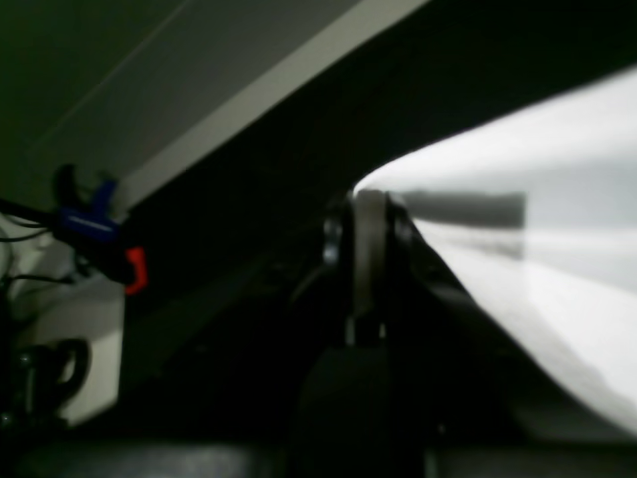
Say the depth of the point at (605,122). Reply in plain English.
The distance between the lens and the point at (605,122) is 18.4 centimetres.
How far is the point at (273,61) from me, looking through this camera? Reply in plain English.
The estimated depth of the point at (273,61) from the camera is 42.0 centimetres.
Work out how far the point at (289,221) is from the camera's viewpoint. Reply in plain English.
Seen from the camera, the point at (289,221) lies at a depth of 33.4 centimetres.
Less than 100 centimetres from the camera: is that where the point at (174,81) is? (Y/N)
Y
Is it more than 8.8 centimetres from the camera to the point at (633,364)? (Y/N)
Y
